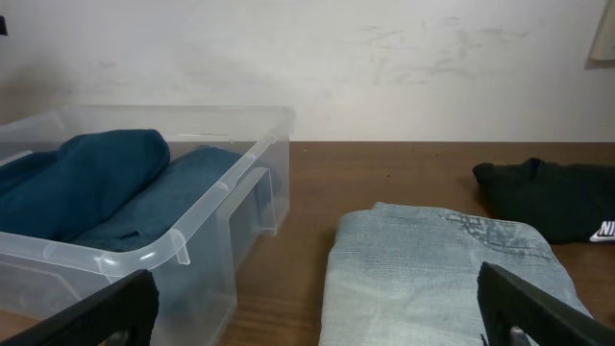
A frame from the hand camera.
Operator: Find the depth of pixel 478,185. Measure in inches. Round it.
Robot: Its depth is about 18 in.
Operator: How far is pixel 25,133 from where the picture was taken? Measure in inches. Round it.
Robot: Maybe 17 in.
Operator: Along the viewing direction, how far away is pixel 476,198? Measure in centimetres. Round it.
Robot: That's 43 cm.
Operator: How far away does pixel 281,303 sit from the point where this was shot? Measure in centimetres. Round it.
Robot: Roughly 30 cm from the viewpoint.
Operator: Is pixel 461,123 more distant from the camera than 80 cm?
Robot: no
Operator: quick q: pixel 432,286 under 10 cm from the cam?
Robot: no
